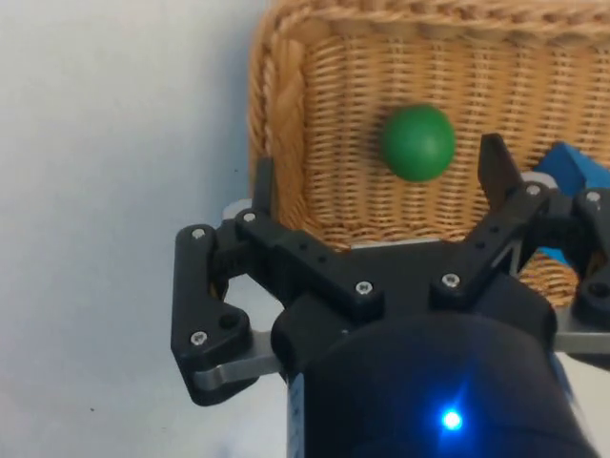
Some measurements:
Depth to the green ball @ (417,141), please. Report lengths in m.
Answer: approx. 0.328 metres
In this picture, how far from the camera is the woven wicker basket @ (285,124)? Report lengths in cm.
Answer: approx. 32.3 centimetres
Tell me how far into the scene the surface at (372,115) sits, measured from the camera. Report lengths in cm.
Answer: approx. 35.1 centimetres
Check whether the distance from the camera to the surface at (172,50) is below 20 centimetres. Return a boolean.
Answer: false
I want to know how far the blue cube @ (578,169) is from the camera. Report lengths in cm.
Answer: approx. 33.9 centimetres
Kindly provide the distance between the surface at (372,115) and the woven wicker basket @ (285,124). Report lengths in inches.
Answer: approx. 2.3 inches
